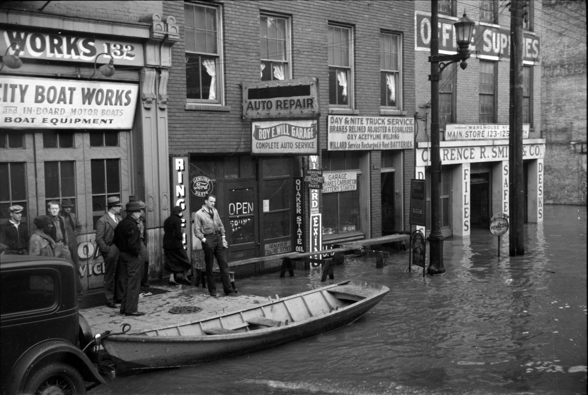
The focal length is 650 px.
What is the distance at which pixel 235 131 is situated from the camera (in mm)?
15117

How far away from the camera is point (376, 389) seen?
7.88 metres

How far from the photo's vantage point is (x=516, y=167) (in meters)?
17.0

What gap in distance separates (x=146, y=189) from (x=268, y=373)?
5985 mm

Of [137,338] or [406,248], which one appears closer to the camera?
[137,338]

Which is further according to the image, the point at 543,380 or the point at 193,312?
the point at 193,312

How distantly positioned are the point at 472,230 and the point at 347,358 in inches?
636

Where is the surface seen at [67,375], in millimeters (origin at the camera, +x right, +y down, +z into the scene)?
(-2295, 1802, 6523)

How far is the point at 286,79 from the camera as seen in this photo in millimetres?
15766

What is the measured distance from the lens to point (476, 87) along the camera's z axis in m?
22.5

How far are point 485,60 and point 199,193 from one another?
13281 mm

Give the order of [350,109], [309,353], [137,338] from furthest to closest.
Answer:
[350,109] → [309,353] → [137,338]

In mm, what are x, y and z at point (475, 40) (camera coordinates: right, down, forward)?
(6331, -5490, 22484)

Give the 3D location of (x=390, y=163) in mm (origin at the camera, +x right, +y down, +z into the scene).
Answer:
(2971, -1056, 19922)

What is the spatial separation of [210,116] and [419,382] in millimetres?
8480

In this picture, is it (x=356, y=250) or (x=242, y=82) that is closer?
(x=242, y=82)

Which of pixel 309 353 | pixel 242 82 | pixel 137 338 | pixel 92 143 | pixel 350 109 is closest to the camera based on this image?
pixel 137 338

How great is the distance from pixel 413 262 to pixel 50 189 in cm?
839

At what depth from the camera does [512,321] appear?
1095cm

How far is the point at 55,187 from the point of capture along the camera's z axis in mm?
12094

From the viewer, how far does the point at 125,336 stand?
25.6 feet

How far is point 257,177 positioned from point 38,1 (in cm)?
647

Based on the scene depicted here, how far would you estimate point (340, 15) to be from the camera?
695 inches
